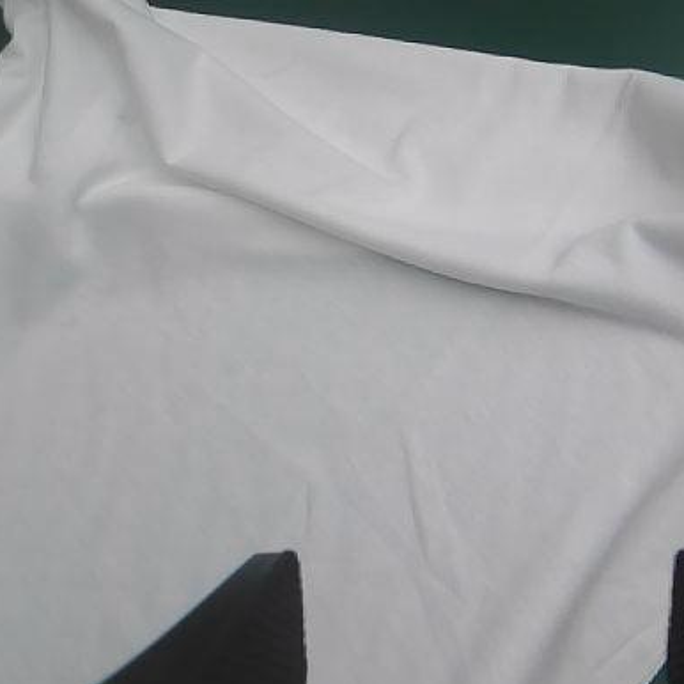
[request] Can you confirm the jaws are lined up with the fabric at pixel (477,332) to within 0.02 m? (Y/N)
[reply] N
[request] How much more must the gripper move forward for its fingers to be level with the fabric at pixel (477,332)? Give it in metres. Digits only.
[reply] 0.267
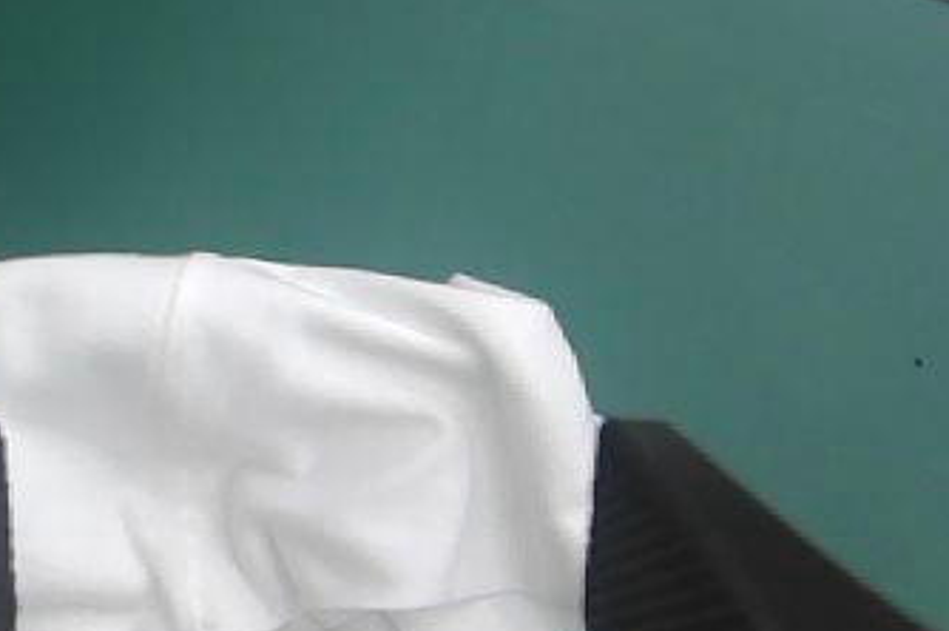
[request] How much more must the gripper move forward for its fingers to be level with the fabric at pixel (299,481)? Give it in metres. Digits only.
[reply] 0.191
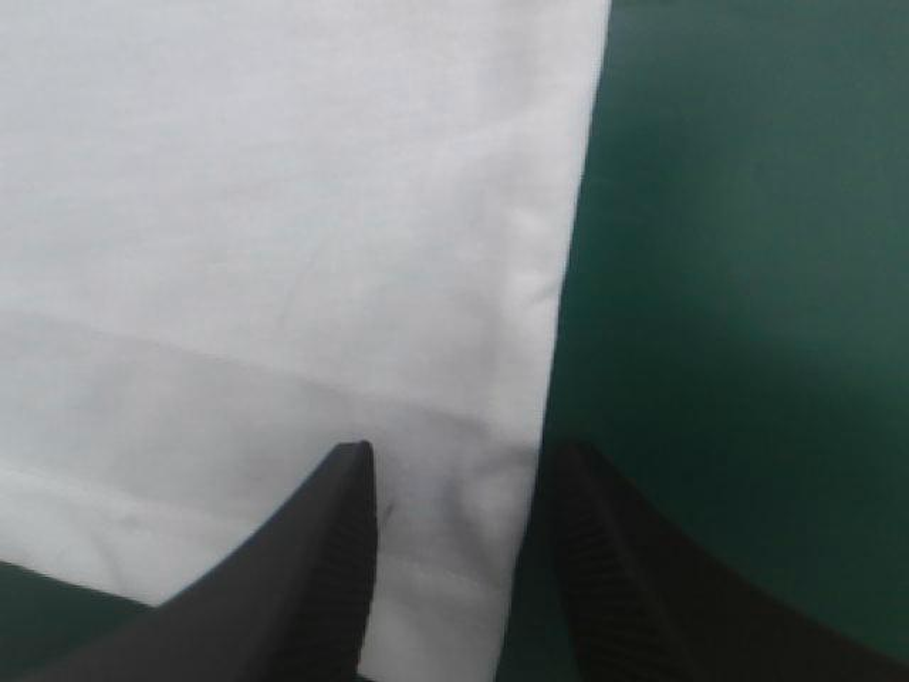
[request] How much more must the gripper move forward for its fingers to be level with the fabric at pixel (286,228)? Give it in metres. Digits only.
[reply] 0.012
